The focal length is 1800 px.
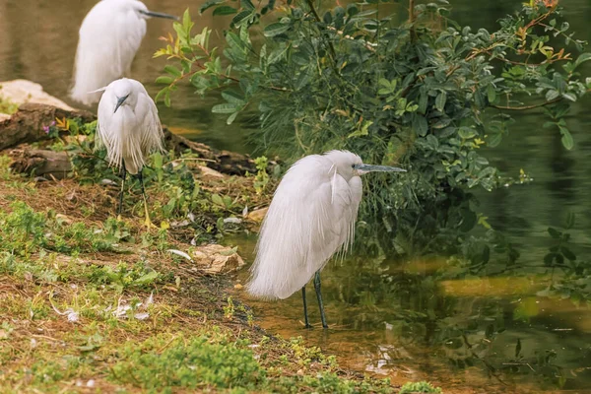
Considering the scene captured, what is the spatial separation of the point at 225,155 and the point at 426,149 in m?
2.54

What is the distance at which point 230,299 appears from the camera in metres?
9.05

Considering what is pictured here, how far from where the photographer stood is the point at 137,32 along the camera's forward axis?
49.9 feet

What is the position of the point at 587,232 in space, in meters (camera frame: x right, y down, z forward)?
(1.85, 0.23, 11.37)

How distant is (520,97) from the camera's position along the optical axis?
17578mm

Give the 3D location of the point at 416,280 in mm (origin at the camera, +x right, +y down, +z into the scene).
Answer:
(682, 470, 10148)

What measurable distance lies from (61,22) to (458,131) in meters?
18.4

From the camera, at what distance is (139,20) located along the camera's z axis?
15242 millimetres

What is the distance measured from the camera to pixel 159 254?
9922 mm

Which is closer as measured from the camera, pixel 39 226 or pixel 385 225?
pixel 39 226

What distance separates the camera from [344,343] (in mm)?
8500

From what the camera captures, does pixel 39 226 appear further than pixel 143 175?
No

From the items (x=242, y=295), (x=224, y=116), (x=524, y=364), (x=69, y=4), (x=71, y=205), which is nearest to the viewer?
(x=524, y=364)

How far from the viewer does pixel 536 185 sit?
13.3m

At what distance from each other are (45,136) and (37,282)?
4.99 metres

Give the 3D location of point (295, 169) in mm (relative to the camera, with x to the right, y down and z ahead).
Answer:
(-2, -136, 8992)

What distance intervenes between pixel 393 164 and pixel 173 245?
2.19 metres

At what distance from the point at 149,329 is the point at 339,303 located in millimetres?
2430

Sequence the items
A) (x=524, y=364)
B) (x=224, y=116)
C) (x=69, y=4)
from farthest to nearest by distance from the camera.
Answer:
(x=69, y=4), (x=224, y=116), (x=524, y=364)

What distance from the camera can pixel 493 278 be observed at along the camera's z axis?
1011cm

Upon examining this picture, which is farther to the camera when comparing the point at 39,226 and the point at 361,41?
the point at 361,41

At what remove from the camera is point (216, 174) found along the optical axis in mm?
13484

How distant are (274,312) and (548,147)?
640cm
